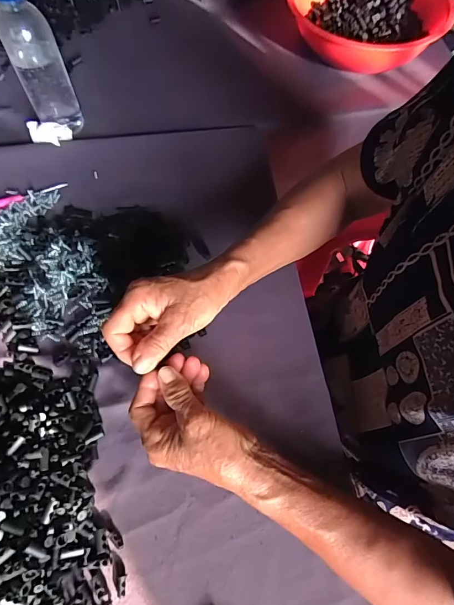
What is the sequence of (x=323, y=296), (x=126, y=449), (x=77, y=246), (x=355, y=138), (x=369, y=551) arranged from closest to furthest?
(x=369, y=551) → (x=126, y=449) → (x=77, y=246) → (x=323, y=296) → (x=355, y=138)

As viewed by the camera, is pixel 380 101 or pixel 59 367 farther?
pixel 380 101

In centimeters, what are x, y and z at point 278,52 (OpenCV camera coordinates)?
(8.8, -42.0, 64.8)

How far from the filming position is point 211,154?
54.3 cm

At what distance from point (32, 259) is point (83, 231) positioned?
0.206 feet

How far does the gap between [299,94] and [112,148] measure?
30.5 cm

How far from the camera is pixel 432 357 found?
27.0cm

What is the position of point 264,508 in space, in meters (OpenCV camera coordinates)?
(0.029, 0.156, 0.269)

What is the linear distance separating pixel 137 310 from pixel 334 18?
611 millimetres

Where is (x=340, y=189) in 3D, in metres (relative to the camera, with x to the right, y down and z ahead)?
(0.120, -0.117, 0.388)

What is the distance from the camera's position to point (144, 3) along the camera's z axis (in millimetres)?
720

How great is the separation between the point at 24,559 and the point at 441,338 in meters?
0.352

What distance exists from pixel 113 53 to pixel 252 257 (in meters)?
0.508

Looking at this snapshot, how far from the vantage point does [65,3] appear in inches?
27.13

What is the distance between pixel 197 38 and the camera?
0.664 metres

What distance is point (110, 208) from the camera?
1.591 ft

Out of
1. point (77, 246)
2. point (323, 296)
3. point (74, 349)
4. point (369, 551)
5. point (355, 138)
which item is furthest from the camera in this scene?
point (355, 138)

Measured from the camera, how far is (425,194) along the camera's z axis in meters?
0.294

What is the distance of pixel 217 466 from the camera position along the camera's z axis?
10.63 inches

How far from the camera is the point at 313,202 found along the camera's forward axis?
1.254 feet

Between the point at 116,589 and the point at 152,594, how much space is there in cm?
3.0

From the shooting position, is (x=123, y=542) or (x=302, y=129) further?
(x=302, y=129)

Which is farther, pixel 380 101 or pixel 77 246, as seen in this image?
pixel 380 101
